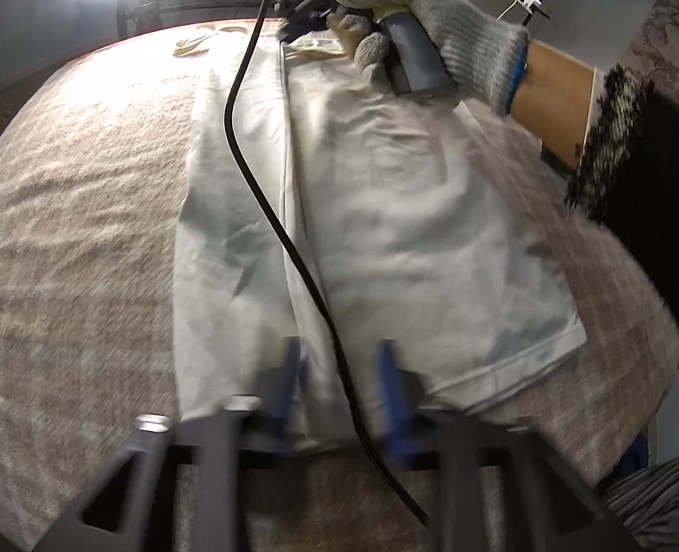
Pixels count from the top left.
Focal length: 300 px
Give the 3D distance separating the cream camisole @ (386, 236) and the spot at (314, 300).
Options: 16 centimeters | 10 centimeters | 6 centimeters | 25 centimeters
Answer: 6 centimeters
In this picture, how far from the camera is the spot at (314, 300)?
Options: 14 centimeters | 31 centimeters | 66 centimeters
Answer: 14 centimeters
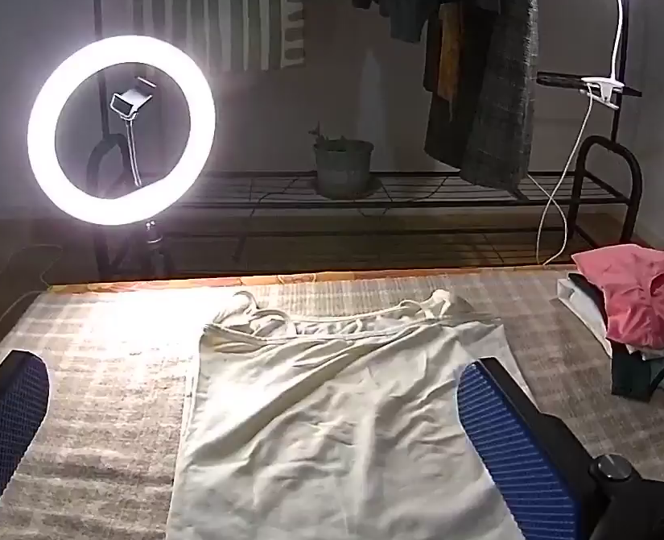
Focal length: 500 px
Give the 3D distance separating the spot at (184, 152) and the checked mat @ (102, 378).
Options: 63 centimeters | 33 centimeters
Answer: 33 centimeters
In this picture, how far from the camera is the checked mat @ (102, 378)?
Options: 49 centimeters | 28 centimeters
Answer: 49 centimeters
